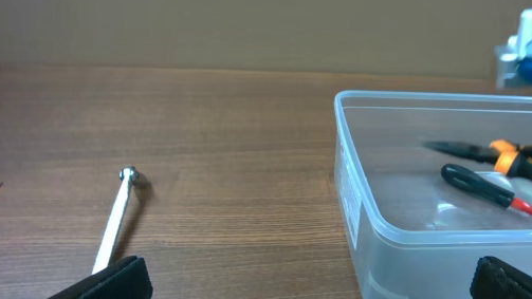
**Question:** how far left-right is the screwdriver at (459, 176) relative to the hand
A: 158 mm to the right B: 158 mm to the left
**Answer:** A

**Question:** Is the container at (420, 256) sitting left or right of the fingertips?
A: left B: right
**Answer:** B

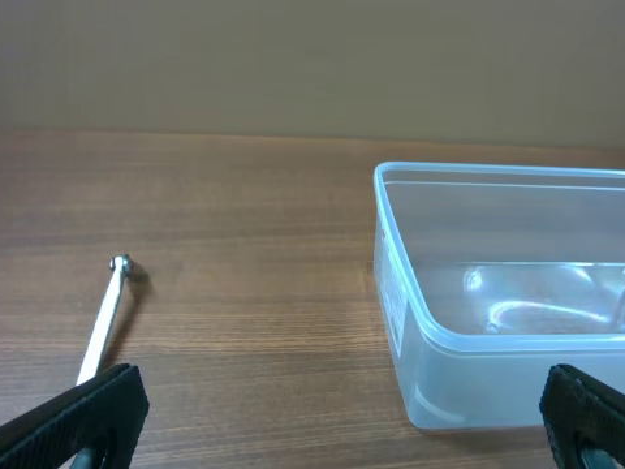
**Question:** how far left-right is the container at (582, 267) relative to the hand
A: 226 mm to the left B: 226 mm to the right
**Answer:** B

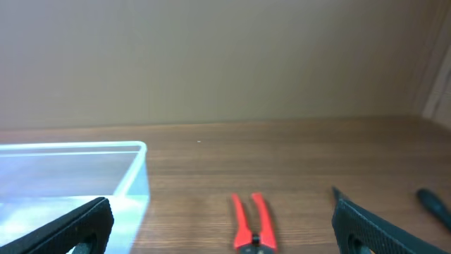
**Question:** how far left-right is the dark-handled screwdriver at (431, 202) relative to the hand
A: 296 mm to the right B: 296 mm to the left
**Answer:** A

